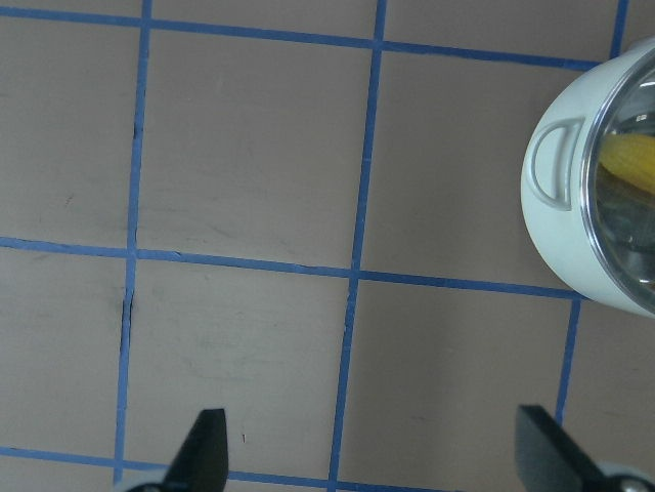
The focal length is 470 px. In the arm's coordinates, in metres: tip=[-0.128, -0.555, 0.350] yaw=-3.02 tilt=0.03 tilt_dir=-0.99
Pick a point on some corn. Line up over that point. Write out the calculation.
Corn: pixel (628, 153)
Going straight down, the gripper lands at: (347, 276)
Gap right in the image ≈ 0.244 m
Gap up in the image ≈ 0.116 m
Image right, in the arm's axes = (cos(yaw), sin(yaw)) = (cos(-3.02), sin(-3.02)) = (-0.993, -0.121)
Image up, in the arm's axes = (-sin(yaw), cos(yaw)) = (0.121, -0.993)
Move = gap right · image right + gap up · image up = 0.244 · (-0.993, -0.121) + 0.116 · (0.121, -0.993) = (-0.228, -0.145) m
Goal = tip + move = (-0.128, -0.555) + (-0.228, -0.145) = (-0.356, -0.700) m
Distance to move = √((-0.228)² + (-0.145)²) = 0.270 m
Lined up before the move (within 0.02 m)? 0.270 ≥ 0.02, so no
